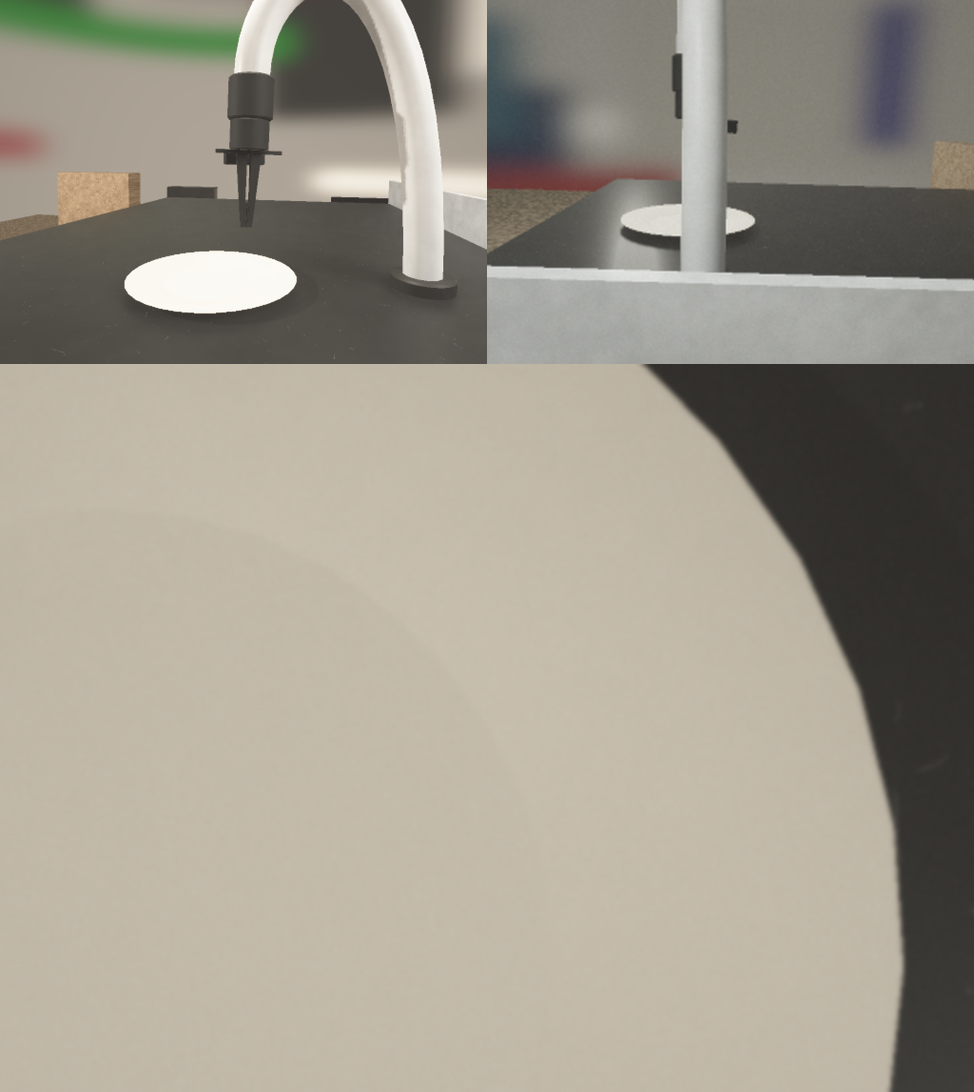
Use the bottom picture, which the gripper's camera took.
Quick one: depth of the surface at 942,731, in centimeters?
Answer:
18.6 cm.
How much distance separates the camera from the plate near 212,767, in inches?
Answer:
6.9 in.
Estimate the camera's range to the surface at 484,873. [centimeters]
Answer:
17.9 cm.
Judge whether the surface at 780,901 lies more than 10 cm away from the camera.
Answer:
Yep.
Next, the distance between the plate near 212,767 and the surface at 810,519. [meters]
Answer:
0.109 m.
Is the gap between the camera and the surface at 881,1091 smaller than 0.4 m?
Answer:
Yep.
